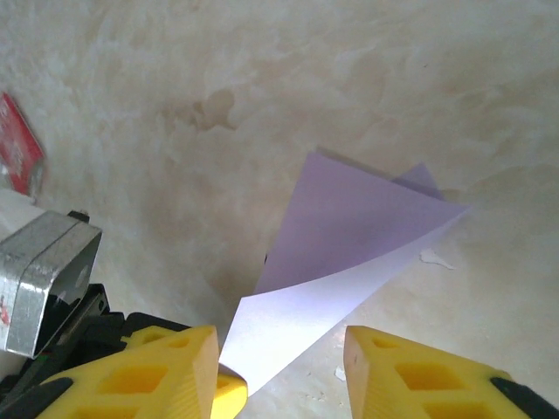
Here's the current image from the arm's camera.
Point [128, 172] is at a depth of 29 centimeters.
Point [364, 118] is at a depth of 17 centimeters.
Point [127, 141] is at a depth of 29 centimeters.
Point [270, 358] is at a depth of 16 centimeters.
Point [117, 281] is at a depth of 31 centimeters.
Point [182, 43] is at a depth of 25 centimeters.
